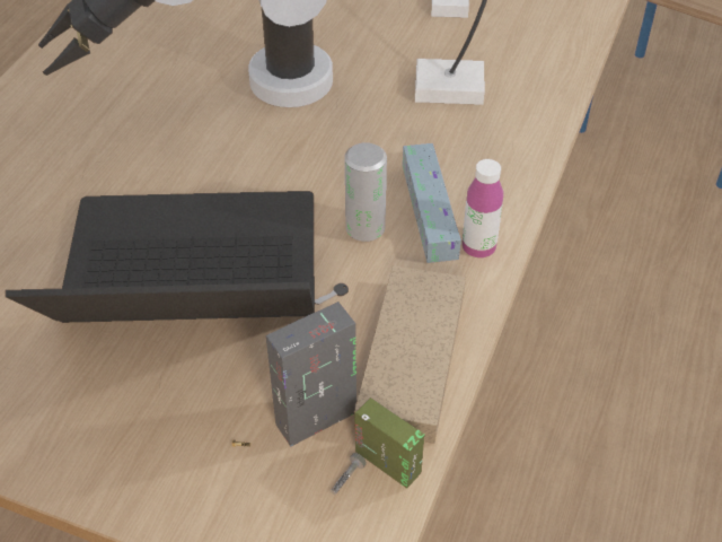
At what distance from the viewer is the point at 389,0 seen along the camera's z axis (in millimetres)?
1761

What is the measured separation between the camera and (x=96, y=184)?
4.793 feet

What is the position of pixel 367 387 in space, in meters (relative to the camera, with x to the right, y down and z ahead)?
(0.007, 0.133, 1.182)

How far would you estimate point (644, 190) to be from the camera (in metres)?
2.55

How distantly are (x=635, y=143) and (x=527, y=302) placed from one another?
62.4cm

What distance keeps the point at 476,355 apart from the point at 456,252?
157 mm

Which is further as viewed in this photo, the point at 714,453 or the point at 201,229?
the point at 714,453

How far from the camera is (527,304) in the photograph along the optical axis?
230.6 cm

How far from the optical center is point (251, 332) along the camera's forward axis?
128.4 cm

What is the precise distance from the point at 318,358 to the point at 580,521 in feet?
3.44

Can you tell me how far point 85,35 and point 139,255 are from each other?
0.31m

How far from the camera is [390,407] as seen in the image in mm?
1164

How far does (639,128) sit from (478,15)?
1.34 meters

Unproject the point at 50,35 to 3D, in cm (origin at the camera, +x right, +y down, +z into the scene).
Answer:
(-43.2, -32.7, 144.6)

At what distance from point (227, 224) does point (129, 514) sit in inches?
16.92

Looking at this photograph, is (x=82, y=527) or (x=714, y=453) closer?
(x=82, y=527)

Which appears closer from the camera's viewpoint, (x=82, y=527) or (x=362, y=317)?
(x=82, y=527)

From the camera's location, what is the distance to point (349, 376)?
44.99 inches

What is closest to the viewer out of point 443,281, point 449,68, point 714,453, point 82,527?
point 82,527

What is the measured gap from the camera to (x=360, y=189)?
131.1 cm

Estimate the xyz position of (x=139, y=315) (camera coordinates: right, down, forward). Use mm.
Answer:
(-269, 54, 1262)

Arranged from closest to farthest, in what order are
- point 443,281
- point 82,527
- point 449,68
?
point 82,527
point 443,281
point 449,68

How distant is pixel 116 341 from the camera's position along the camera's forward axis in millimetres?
1275
